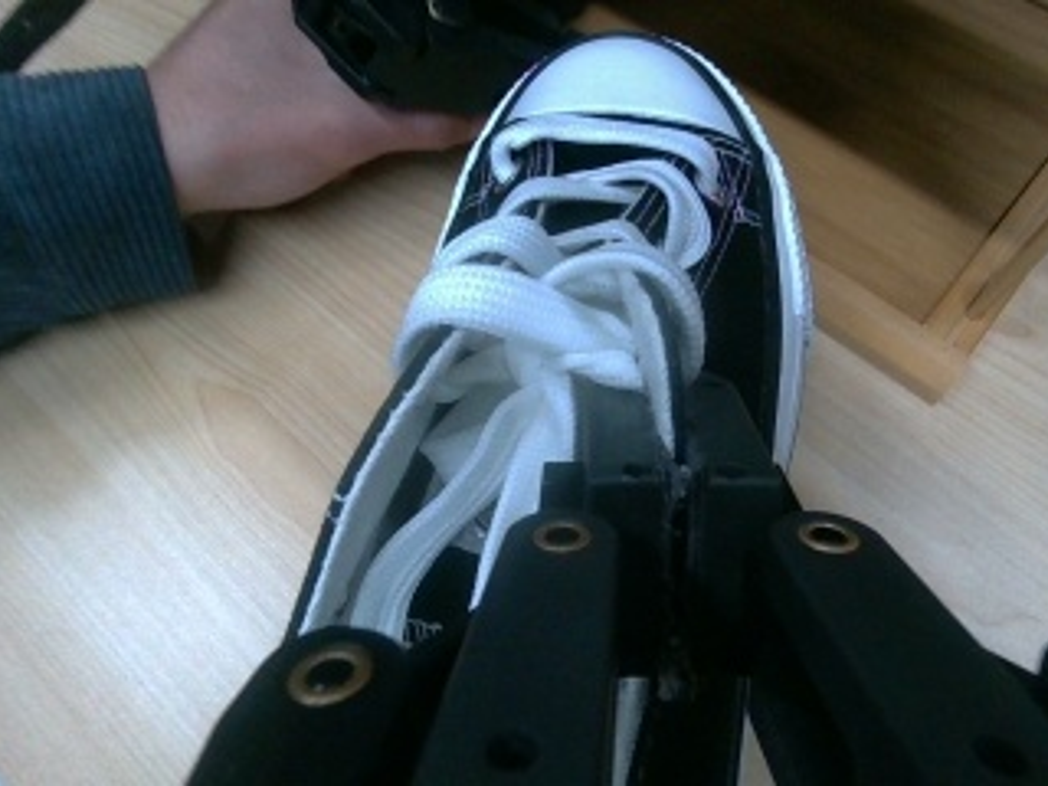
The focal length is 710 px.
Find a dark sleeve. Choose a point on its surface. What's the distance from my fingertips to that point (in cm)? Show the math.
Where the fingertips would meet: pixel (638, 433), depth ≈ 11.2 cm
Dark sleeve: pixel (34, 227), depth ≈ 22.0 cm
Ahead = object depth - fingertip depth = 22.0 - 11.2 = 10.8 cm
Right of the fingertips ≈ -18.0 cm
Down from the fingertips ≈ -5.8 cm
Distance = √(ahead² + right² + down²) = √(10.8² + (-18.0)² + (-5.8)²) = 21.8 cm
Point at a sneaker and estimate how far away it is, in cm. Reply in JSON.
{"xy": [620, 276], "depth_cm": 11.7}
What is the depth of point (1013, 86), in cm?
31.5
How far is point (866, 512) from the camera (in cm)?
24.9
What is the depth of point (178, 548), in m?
0.250
